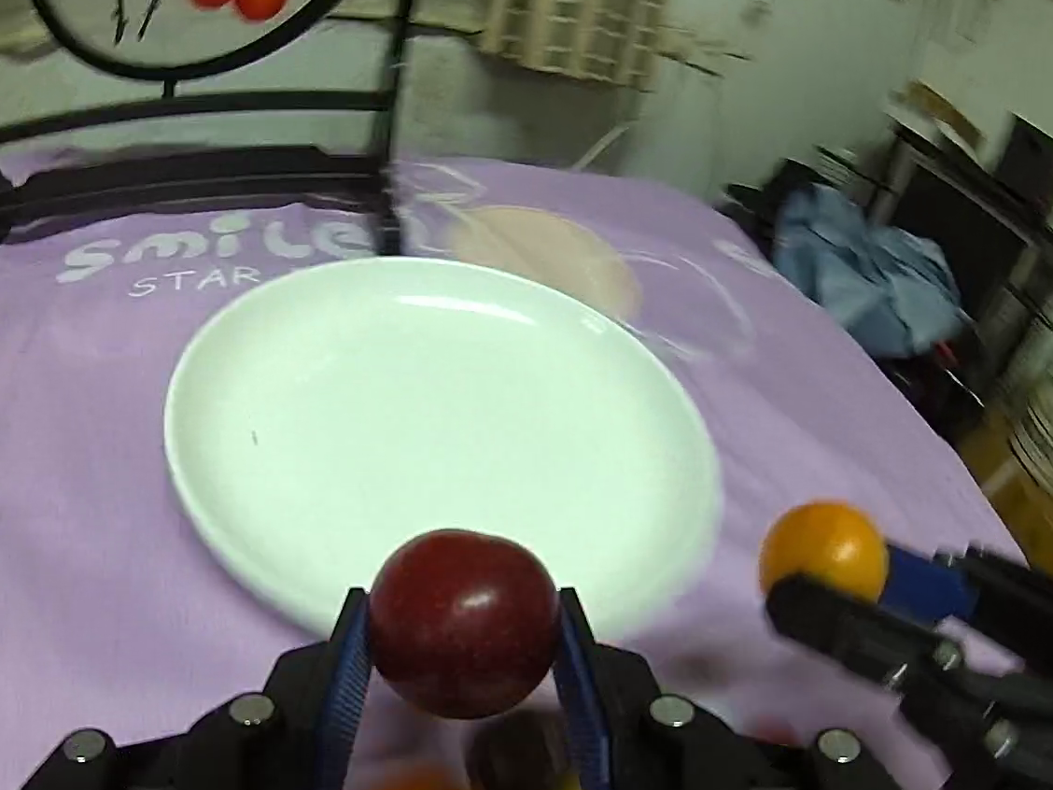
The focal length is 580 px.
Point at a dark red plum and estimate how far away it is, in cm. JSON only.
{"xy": [465, 622], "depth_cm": 9.3}
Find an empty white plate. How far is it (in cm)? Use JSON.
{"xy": [367, 387], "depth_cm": 29.0}
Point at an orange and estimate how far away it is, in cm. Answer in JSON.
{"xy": [824, 550], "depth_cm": 11.8}
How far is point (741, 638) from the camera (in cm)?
23.0
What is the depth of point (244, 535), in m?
0.20
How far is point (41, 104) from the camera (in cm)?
65.8
